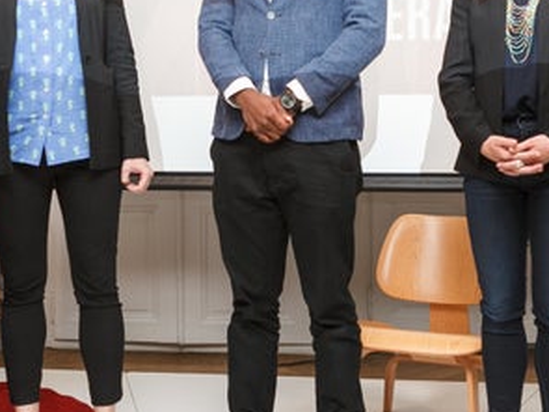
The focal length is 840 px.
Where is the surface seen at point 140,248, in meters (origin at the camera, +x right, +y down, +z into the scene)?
(-0.61, 0.19, 3.86)

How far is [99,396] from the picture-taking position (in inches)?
88.0

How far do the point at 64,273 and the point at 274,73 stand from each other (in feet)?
7.19

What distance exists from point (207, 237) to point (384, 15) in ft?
6.38

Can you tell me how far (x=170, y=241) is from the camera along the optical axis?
3.84 meters

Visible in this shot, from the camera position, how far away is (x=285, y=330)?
12.5 ft

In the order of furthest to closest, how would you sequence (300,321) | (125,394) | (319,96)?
(300,321) → (125,394) → (319,96)

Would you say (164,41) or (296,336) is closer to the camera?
(164,41)

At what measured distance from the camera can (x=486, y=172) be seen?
2009 millimetres

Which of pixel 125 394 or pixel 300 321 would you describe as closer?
pixel 125 394

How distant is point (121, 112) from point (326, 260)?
65cm

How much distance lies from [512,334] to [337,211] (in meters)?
0.52

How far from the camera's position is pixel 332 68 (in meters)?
1.97

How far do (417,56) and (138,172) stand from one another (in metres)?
1.35

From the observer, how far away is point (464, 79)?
2050mm

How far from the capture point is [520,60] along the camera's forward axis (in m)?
1.97

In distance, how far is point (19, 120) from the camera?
6.80ft

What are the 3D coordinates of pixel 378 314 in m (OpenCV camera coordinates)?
(0.46, 0.47, 3.74)

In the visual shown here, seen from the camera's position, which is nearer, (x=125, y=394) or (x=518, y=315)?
(x=518, y=315)

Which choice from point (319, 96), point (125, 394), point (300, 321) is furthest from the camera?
point (300, 321)

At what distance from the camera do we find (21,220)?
2102 millimetres

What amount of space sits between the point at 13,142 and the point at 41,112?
10 cm

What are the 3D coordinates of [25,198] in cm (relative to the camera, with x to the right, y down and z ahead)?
(-61, -2, 210)
